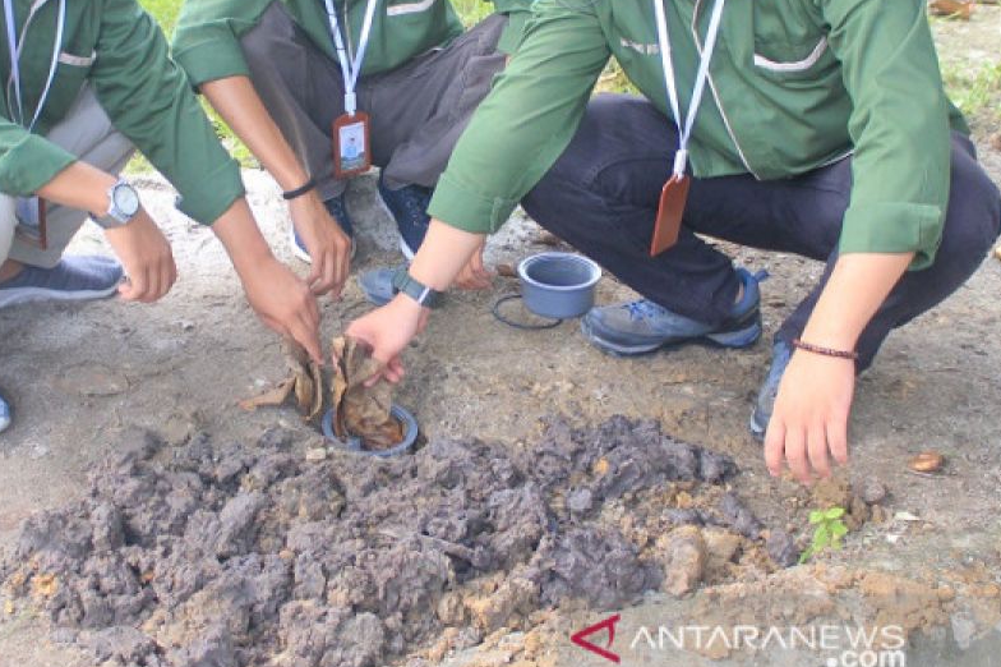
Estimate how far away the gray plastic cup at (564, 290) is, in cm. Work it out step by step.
Endpoints: (516, 274), (602, 274)
Physical size ≈ 21.7 cm
Size in the image = 602 − 516 = 86 px
Focal length ≈ 1290 px
Distance from the camera = focal length × physical size ÷ size in the image = 1290 × 21.7 ÷ 86 = 325.5 cm
